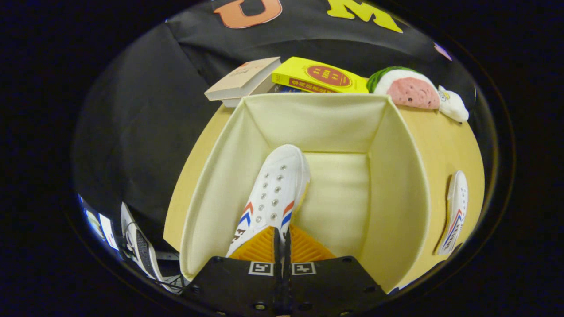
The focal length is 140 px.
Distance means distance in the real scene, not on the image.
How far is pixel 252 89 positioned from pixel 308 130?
23.0 centimetres

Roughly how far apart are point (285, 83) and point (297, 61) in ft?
0.432

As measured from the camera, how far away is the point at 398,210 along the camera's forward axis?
3.68 inches

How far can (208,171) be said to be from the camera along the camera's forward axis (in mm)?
131

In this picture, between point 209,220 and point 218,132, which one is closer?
point 209,220

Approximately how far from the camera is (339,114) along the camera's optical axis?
168mm

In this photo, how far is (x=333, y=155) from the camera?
243mm

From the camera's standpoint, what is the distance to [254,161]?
0.716 ft

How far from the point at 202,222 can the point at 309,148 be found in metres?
0.210

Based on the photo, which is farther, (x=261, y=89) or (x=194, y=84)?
(x=194, y=84)

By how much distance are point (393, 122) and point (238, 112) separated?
195 mm

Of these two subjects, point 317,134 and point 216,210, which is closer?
point 216,210

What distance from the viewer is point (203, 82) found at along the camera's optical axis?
24.19 inches

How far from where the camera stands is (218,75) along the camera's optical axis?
602mm

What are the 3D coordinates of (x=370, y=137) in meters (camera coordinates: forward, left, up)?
(0.188, -0.137, 0.038)

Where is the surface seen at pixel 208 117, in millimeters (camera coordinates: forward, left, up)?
(740, 441, 283)

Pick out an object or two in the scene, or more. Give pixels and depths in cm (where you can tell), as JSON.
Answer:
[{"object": "yellow book", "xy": [319, 77], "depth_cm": 31.2}, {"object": "plush toy", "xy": [410, 90]}, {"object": "open cream fabric storage box", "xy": [397, 176], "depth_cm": 11.1}, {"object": "tan table", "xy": [441, 141]}, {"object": "white canvas shoe", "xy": [275, 190]}, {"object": "tan book", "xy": [244, 79], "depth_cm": 32.1}]

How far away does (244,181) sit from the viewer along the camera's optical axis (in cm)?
19.2
